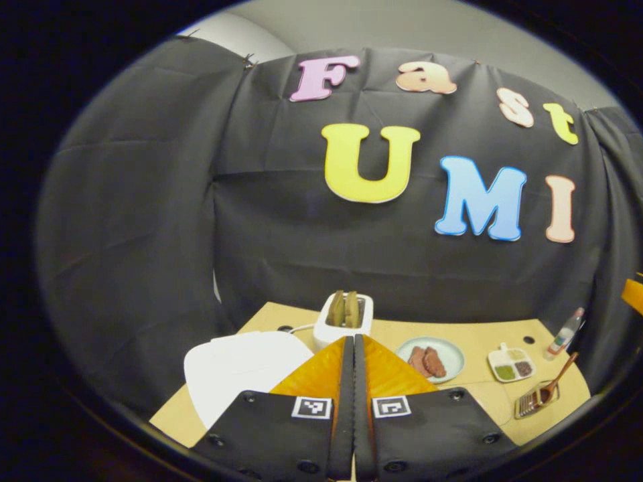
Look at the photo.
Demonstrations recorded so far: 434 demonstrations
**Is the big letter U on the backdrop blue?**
No, the letter U is yellow.

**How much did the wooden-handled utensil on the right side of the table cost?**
Can't tell from the photo.

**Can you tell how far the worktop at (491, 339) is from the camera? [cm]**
51.2 centimeters

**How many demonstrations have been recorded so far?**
So far, 434 demonstrations have been recorded.

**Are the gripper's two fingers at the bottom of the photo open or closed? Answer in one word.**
Closed

